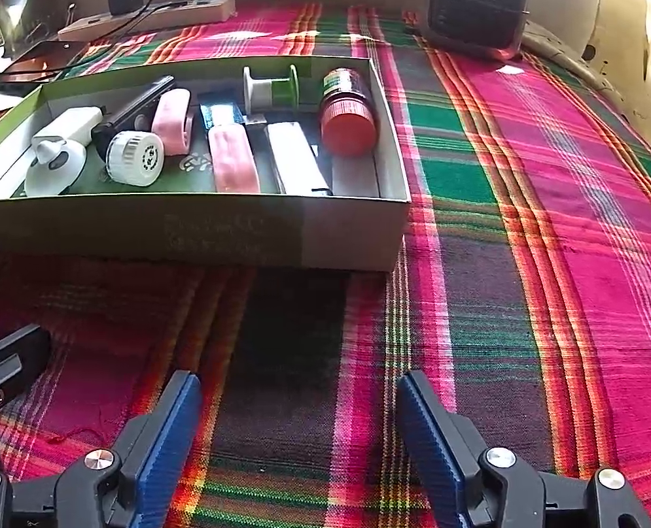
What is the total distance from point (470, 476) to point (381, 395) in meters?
0.06

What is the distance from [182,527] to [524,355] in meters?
0.13

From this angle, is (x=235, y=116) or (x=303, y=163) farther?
(x=235, y=116)

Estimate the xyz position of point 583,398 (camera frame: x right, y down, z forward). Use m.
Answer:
(0.098, 0.049, 0.123)

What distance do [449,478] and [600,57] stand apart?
678 mm

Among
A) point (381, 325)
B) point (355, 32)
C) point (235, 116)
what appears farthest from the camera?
point (355, 32)

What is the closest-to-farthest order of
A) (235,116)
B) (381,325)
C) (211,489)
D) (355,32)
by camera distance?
(211,489) → (381,325) → (235,116) → (355,32)

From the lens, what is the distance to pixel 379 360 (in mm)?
133

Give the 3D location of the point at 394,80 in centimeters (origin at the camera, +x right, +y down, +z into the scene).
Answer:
(5.7, -14.8, 29.9)

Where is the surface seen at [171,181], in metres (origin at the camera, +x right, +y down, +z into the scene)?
(-0.078, -0.042, 0.192)

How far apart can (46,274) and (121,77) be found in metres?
0.16

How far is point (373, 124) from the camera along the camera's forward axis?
192mm

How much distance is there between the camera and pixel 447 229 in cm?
17.9

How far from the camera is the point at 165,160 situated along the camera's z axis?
204 millimetres

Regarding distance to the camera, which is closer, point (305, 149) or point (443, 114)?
point (305, 149)

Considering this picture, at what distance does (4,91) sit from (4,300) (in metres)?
0.29

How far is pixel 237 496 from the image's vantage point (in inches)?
3.91

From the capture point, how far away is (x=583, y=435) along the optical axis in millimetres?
113

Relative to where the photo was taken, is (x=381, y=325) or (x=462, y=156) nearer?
(x=381, y=325)

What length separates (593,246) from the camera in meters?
0.18

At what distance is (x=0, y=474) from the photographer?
5.5 cm

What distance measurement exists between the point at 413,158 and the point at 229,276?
0.12m

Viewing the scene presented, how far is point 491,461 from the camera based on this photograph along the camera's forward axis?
73mm
